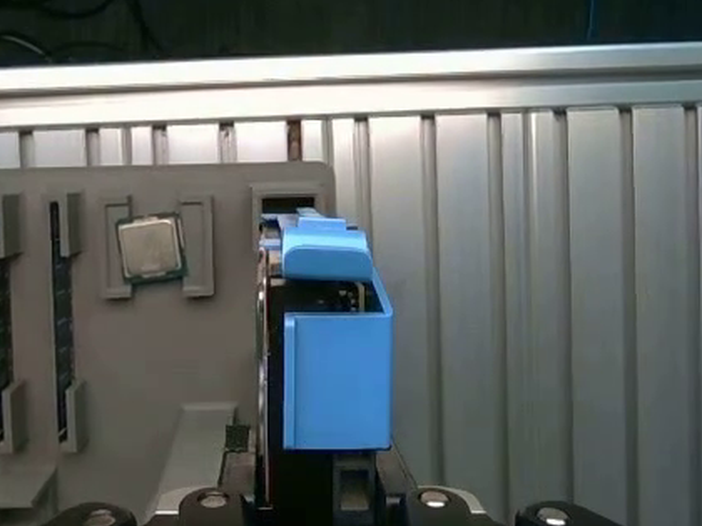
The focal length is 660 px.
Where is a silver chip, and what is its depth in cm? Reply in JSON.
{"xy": [147, 249], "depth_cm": 37.4}
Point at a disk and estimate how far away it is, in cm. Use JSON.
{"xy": [333, 346], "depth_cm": 11.4}
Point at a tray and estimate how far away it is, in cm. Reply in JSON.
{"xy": [181, 371], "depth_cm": 38.9}
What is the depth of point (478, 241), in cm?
39.7
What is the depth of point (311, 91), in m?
0.393
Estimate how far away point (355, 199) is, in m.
0.396
